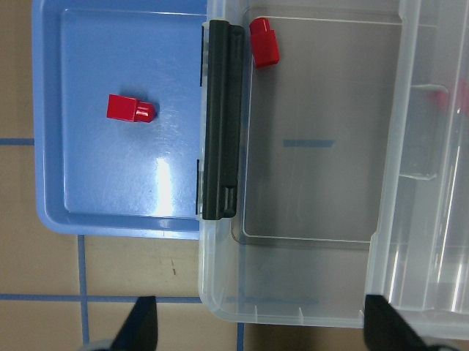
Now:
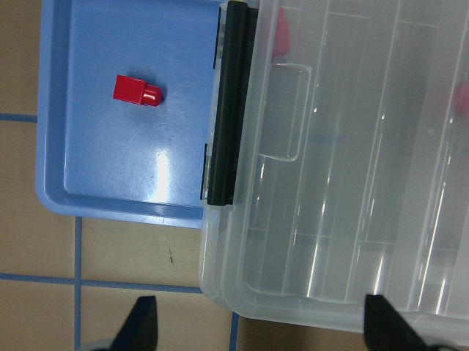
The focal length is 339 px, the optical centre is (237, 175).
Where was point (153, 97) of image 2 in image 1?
[146, 114]
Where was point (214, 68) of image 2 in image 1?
[201, 85]
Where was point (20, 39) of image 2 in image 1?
[13, 65]
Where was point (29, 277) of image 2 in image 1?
[36, 297]
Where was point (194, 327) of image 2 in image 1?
[201, 336]
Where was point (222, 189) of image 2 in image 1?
[216, 203]
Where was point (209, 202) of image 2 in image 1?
[204, 217]
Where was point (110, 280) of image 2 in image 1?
[115, 295]
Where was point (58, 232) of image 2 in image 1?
[61, 251]
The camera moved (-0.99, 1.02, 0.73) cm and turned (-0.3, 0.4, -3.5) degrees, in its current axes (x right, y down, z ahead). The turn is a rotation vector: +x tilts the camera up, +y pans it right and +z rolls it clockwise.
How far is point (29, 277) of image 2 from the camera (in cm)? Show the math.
Same point in image 1: (36, 297)
Lens distortion: small
Corrected for the turn = (36, 297) rotated by (0.3, -0.4, 3.5) degrees = (26, 283)
Shift in y = 283 - 277 = 6 px, too small to triangulate
Depth: about 50.2 cm
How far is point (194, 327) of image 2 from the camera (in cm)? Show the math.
Same point in image 1: (201, 336)
Lens distortion: small
Corrected for the turn = (201, 336) rotated by (0.3, -0.4, 3.5) degrees = (189, 331)
Shift in x = 189 - 194 = -5 px, too small to triangulate
Depth: about 51.0 cm
